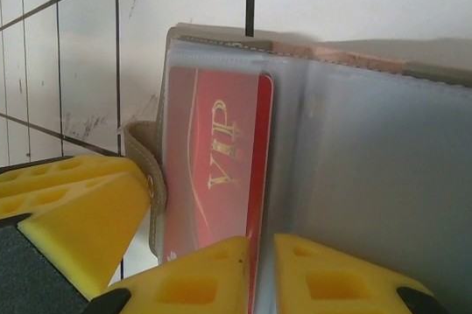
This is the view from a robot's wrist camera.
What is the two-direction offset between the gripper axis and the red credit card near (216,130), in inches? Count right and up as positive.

-0.6, 0.9

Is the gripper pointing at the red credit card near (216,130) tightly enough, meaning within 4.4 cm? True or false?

true

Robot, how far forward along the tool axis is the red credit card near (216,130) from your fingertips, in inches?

1.1

